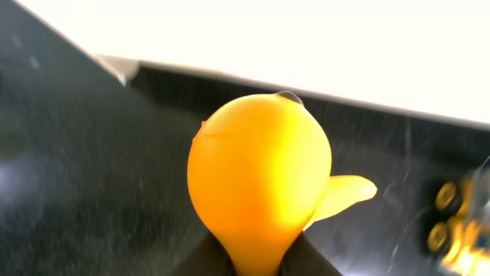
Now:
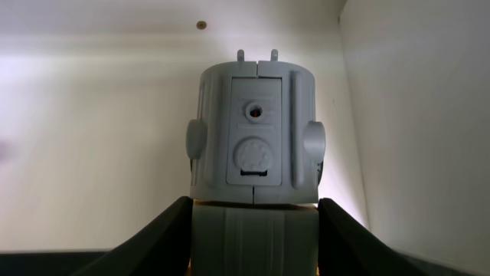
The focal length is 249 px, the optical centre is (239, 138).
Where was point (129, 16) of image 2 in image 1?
out of view
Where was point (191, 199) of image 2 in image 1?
on the gripper
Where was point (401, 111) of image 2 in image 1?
out of view
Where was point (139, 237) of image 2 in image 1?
on the gripper
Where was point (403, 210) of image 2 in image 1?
out of view
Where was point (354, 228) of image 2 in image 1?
on the gripper
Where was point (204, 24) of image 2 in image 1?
out of view
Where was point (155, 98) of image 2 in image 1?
out of view
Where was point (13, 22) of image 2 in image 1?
out of view
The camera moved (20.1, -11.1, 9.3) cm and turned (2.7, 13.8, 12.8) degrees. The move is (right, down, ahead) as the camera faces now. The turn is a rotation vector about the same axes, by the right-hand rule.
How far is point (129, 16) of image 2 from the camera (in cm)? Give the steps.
Same point in image 1: out of view, so can't triangulate
Estimated depth ≈ 19.3 cm
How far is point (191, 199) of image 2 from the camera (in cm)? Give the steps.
Same point in image 1: it moves with the camera, so can't triangulate
Estimated depth ≈ 8.8 cm
